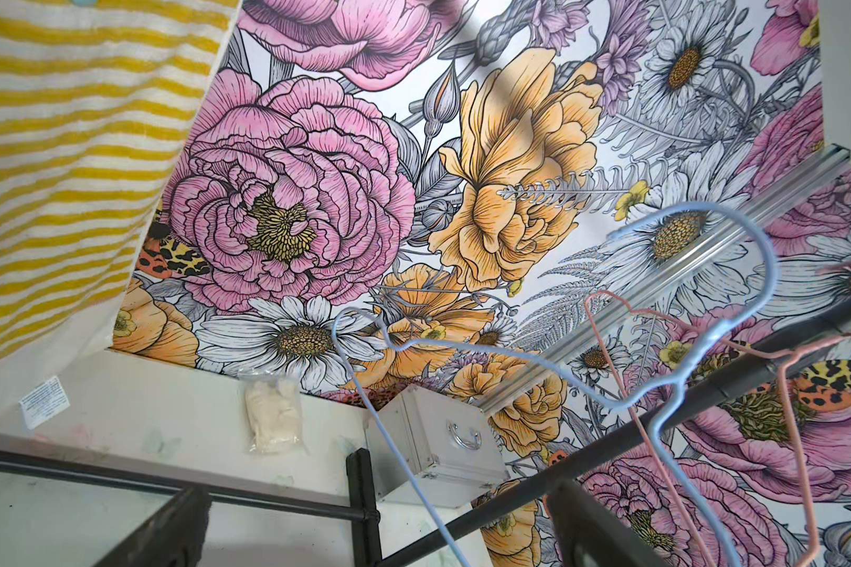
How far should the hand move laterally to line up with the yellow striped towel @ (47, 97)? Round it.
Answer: left: 6 in
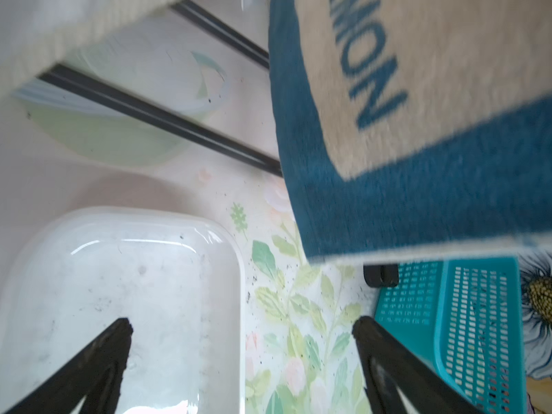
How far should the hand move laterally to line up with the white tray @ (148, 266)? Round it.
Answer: left: 4 in
